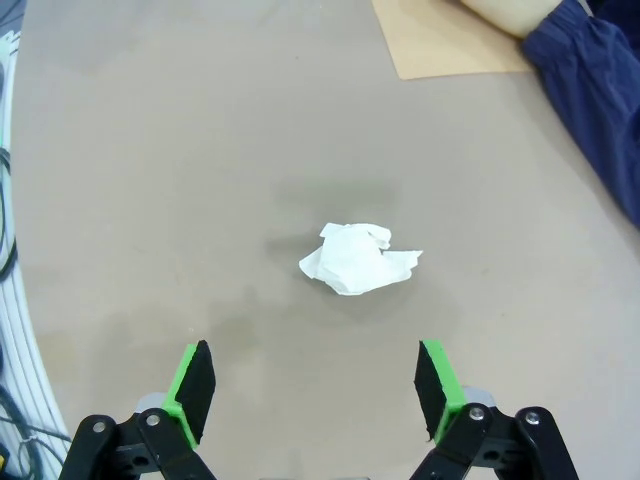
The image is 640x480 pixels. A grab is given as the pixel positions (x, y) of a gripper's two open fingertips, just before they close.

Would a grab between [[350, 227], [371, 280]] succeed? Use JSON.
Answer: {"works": false, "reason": "too_narrow"}

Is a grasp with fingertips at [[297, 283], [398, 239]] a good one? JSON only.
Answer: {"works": true}

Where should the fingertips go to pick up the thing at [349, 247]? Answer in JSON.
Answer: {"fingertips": [[360, 308], [362, 210]]}

